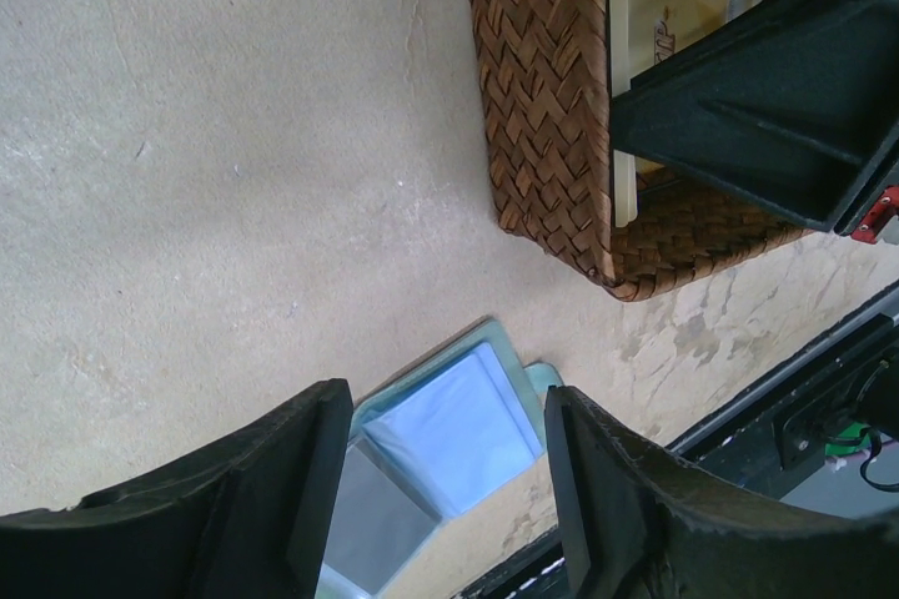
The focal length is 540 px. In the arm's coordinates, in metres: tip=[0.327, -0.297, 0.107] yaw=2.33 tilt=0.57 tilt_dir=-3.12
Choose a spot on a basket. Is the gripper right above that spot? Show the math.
Basket: pixel (697, 231)
Spot straight below the gripper: (367, 275)
Offset right in the picture ≈ 0.122 m
Offset up in the picture ≈ 0.021 m
Picture right, in the arm's axes = (cos(yaw), sin(yaw)) = (cos(2.33), sin(2.33)) = (-0.688, 0.725)
Picture up, in the arm's axes = (-sin(yaw), cos(yaw)) = (-0.725, -0.688)
Move = offset right × picture right + offset up × picture up = 0.122 × (-0.688, 0.725) + 0.021 × (-0.725, -0.688) = (-0.099, 0.074) m
Goal = tip + move = (0.327, -0.297) + (-0.099, 0.074) = (0.228, -0.223) m
Distance to move = √((-0.099)² + 0.074²) = 0.124 m
Lined up (within 0.02 m)? 0.124 ≥ 0.02, so no
